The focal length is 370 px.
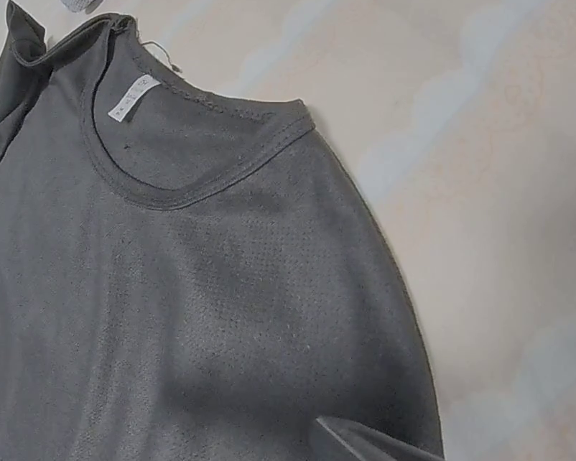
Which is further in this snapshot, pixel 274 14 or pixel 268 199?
pixel 274 14

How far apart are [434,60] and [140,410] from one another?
170 mm

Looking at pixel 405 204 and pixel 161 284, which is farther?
pixel 161 284

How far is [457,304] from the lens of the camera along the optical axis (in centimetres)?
10.9

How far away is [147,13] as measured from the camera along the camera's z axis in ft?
0.732

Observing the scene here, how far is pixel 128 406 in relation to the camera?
133mm

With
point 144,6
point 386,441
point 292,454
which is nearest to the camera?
point 386,441

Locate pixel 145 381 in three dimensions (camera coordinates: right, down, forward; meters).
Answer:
(-0.053, 0.061, 0.134)

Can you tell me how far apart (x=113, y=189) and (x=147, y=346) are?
86 millimetres

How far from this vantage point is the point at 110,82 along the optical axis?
209 mm

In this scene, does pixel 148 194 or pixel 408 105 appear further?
pixel 148 194

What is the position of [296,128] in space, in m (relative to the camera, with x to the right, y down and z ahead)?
(0.004, -0.038, 0.143)

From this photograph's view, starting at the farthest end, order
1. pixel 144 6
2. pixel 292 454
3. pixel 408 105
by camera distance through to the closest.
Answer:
pixel 144 6 → pixel 408 105 → pixel 292 454

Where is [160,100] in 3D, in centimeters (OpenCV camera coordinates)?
(-6.2, -6.9, 18.2)

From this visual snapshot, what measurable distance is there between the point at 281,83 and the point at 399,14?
55 millimetres

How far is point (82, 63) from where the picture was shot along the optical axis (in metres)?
0.232

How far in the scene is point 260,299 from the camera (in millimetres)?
129

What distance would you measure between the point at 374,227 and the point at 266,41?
0.103 metres

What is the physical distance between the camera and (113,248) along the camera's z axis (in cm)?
16.5

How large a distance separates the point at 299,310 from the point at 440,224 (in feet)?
0.165

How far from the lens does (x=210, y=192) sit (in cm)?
15.0

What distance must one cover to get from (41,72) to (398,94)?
28.6cm

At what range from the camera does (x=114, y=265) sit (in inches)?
6.36
